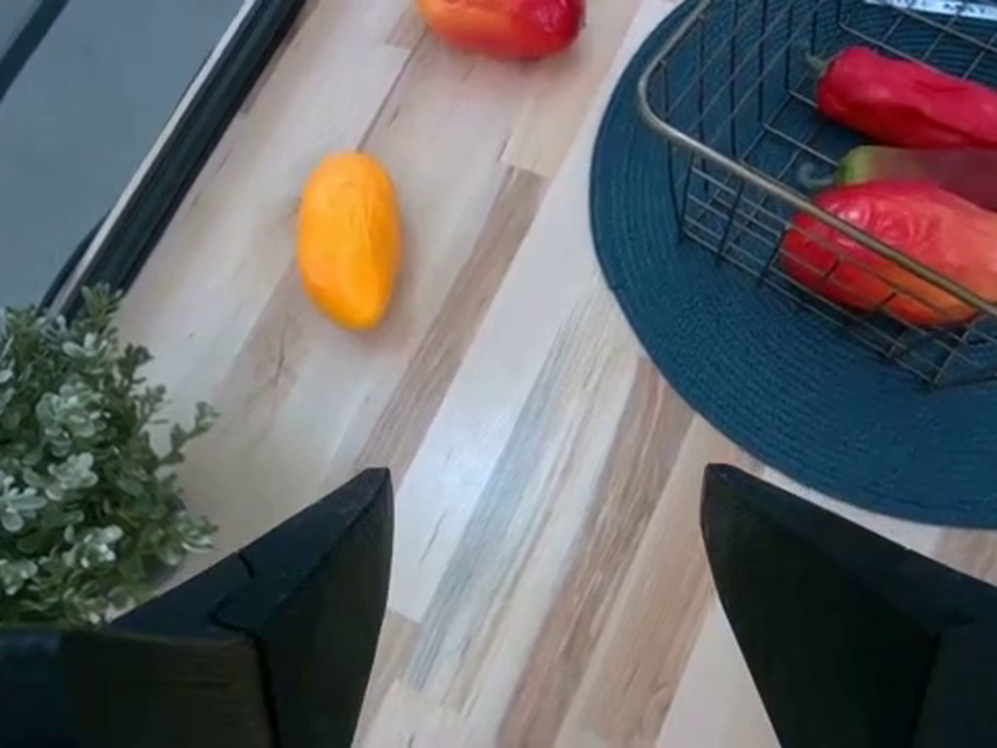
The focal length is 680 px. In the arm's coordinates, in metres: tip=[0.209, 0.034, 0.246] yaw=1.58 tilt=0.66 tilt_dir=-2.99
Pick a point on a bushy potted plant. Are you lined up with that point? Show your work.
Bushy potted plant: pixel (5, 518)
Spot straight below the gripper: (561, 563)
Error right in the picture ≈ -0.178 m
Error up in the picture ≈ 0.009 m
Picture right, in the arm's axes = (cos(yaw), sin(yaw)) = (cos(1.58), sin(1.58)) = (-0.009, 1.000)
Picture up, in the arm's axes = (-sin(yaw), cos(yaw)) = (-1.000, -0.009)
Move = error right * picture right + error up * picture up = -0.178 * (-0.009, 1.000) + 0.009 * (-1.000, -0.009) = (-0.007, -0.178) m
Goal = tip + move = (0.209, 0.034) + (-0.007, -0.178) = (0.202, -0.144) m
Length of the move = sqrt((-0.007)^2 + (-0.178)^2) = 0.178 m
Lined up (within 0.02 m)? 0.178 >= 0.02, so no
